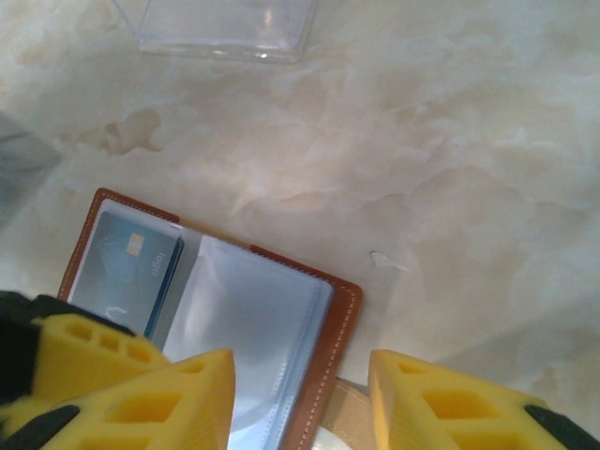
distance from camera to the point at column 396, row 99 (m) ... 0.17
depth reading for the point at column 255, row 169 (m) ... 0.19
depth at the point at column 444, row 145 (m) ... 0.16
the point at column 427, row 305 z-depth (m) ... 0.15
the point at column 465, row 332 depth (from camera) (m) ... 0.15
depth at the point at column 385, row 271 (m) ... 0.16
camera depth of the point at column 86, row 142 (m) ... 0.23
